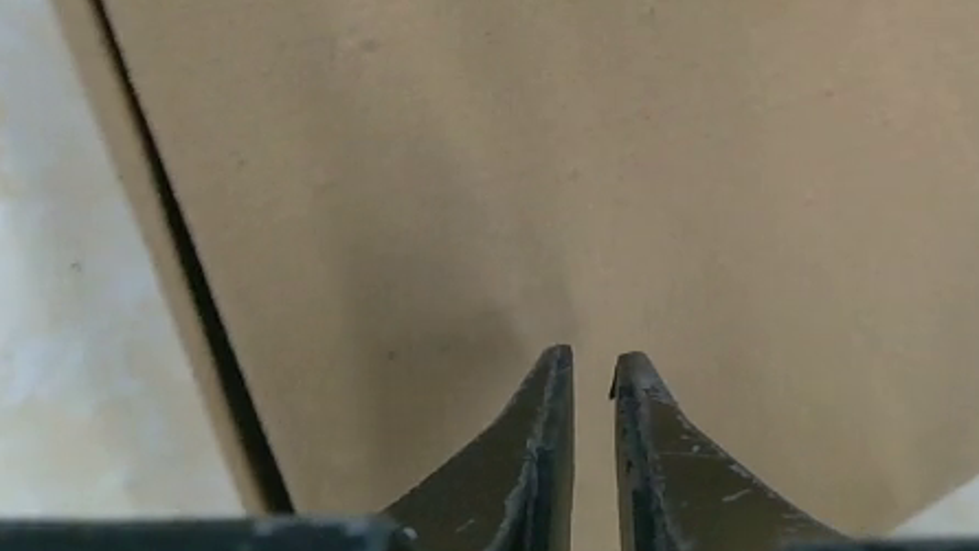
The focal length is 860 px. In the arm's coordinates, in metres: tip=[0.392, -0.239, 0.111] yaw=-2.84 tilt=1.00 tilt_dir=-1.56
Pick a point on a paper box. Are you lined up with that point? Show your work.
Paper box: pixel (611, 110)
Where the gripper would land, going straight down: (536, 366)
Offset right in the picture ≈ 0.017 m
Offset up in the picture ≈ 0.057 m
Picture right, in the arm's axes = (cos(yaw), sin(yaw)) = (cos(-2.84), sin(-2.84)) = (-0.955, -0.297)
Picture up, in the arm's axes = (-sin(yaw), cos(yaw)) = (0.297, -0.955)
Move = offset right × picture right + offset up × picture up = 0.017 × (-0.955, -0.297) + 0.057 × (0.297, -0.955) = (0.001, -0.059) m
Goal = tip + move = (0.392, -0.239) + (0.001, -0.059) = (0.393, -0.298) m
Distance to move = √(0.001² + (-0.059)²) = 0.059 m
Lined up (within 0.02 m)? 0.059 ≥ 0.02, so no
